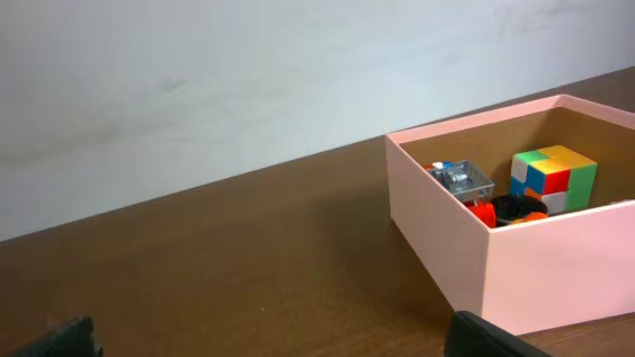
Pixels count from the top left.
Along the approach direction, how far is the little multi-coloured puzzle cube past the fingertips? (Unit: inches) Round it. Return JSON. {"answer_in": 10}
Identify whether the little multi-coloured puzzle cube is left or right of the gripper in the image. Return JSON. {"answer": "right"}
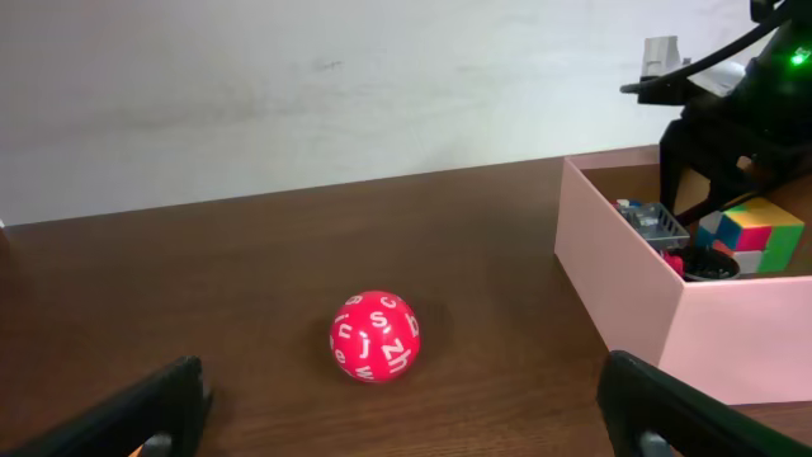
Along the approach direction, how far is the little multi-coloured puzzle cube past the fingertips? (Unit: inches) Round it. Return JSON. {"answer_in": 9}
Identify whether the little multi-coloured puzzle cube is left or right of the gripper in the image. Return JSON. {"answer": "right"}
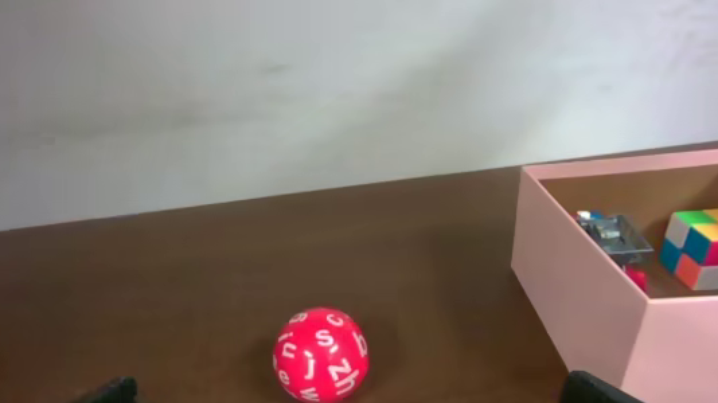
Along the approach direction, how far is the little multi-coloured puzzle cube past the fingertips? (Unit: inches) Round it. Return JSON. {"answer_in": 9}
Identify whether the little multi-coloured puzzle cube is left or right of the gripper in the image. Return JSON. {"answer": "right"}
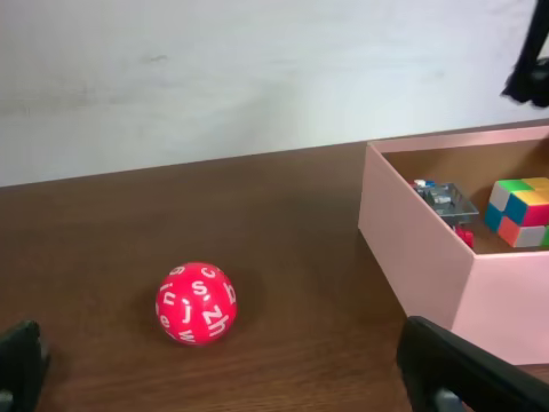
Along the approach direction, how far is the little multi-coloured puzzle cube past the fingertips? (Unit: inches) Round it. Return JSON. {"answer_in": 9}
Identify whether the little multi-coloured puzzle cube is left or right of the gripper in the image. Return JSON. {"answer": "right"}
